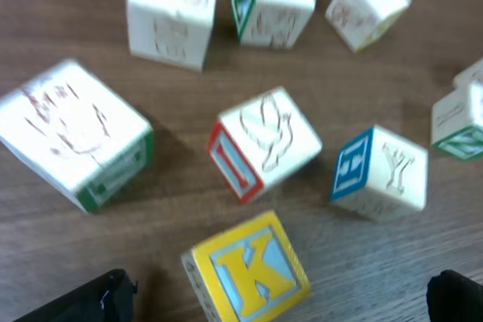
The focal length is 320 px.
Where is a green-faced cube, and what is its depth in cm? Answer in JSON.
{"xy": [470, 125], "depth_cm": 16.9}
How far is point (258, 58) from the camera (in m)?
0.160
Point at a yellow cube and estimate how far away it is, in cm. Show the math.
Pixel: (245, 274)
Edges: (225, 232), (269, 321)
Apparent size = √((269 − 225)² + (321 − 232)²) = 99 px
Actual size ≈ 2.9 cm
Depth = focal length × actual size ÷ apparent size = 320 × 2.9 ÷ 99 = 9.4 cm
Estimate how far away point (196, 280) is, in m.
0.102
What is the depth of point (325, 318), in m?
0.131
